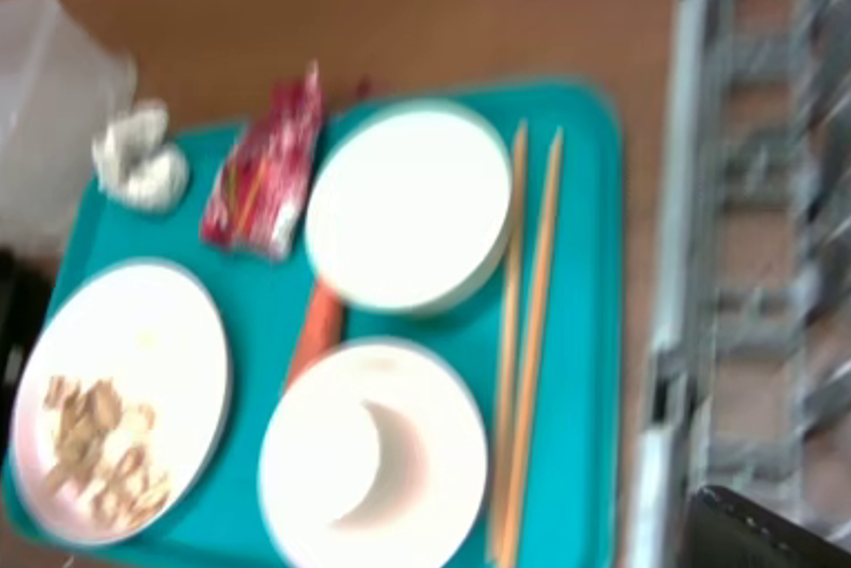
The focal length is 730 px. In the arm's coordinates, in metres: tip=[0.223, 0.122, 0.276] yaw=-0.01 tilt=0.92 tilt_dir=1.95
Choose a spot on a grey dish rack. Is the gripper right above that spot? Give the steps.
Grey dish rack: pixel (847, 397)
Where the gripper would land: (612, 553)
Offset right in the picture ≈ 0.104 m
Offset up in the picture ≈ 0.061 m
Picture right, in the arm's axes = (cos(yaw), sin(yaw)) = (cos(-0.01), sin(-0.01)) = (1.000, -0.010)
Picture up, in the arm's axes = (-sin(yaw), cos(yaw)) = (0.010, 1.000)
Move = offset right · picture right + offset up · picture up = 0.104 · (1.000, -0.010) + 0.061 · (0.010, 1.000) = (0.105, 0.060) m
Target = tip + move = (0.223, 0.122) + (0.105, 0.060) = (0.328, 0.182) m
Length of the move = √(0.105² + 0.060²) = 0.121 m
Lined up (within 0.02 m)? 0.121 ≥ 0.02, so no
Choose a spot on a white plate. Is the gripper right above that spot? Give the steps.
White plate: pixel (368, 557)
Where the gripper would land: (612, 553)
Offset right in the picture ≈ -0.104 m
Offset up in the picture ≈ -0.002 m
Picture right, in the arm's axes = (cos(yaw), sin(yaw)) = (cos(-0.01), sin(-0.01)) = (1.000, -0.010)
Picture up, in the arm's axes = (-sin(yaw), cos(yaw)) = (0.010, 1.000)
Move = offset right · picture right + offset up · picture up = -0.104 · (1.000, -0.010) + (-0.002) · (0.010, 1.000) = (-0.104, -0.001) m
Target = tip + move = (0.223, 0.122) + (-0.104, -0.001) = (0.119, 0.121) m
Length of the move = √((-0.104)² + (-0.001)²) = 0.104 m
Lined up (within 0.02 m)? 0.104 ≥ 0.02, so no
